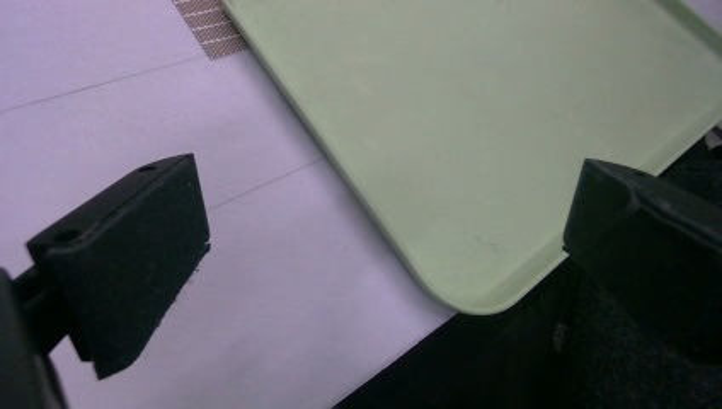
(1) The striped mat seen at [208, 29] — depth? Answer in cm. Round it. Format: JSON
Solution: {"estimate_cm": 23}
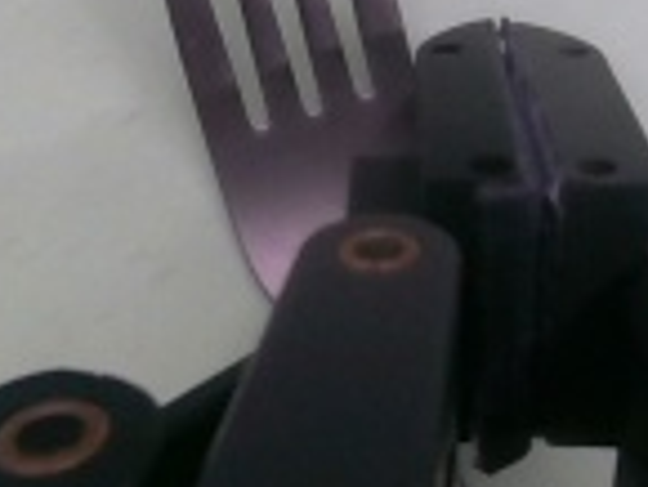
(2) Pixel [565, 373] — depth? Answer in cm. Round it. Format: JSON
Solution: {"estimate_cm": 9}
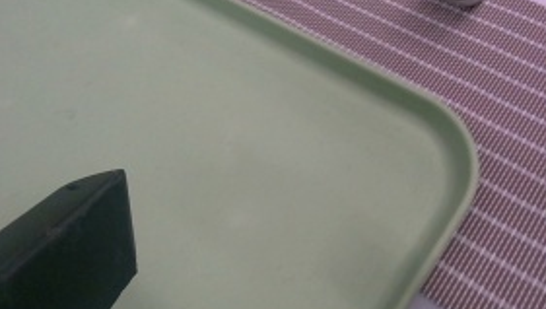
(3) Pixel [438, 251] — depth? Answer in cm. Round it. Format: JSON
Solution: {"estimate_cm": 14}
